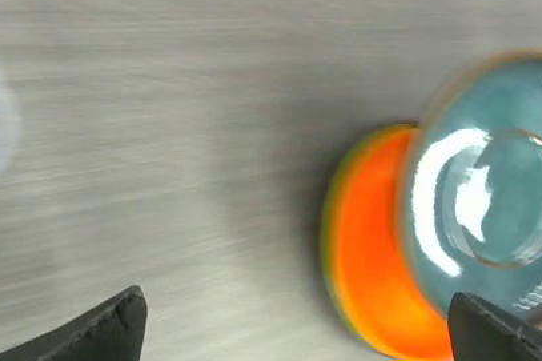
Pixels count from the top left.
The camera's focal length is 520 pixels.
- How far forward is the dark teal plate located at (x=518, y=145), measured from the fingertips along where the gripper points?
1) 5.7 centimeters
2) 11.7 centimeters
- 2
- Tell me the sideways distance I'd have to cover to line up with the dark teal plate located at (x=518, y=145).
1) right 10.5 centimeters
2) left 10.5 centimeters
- 1
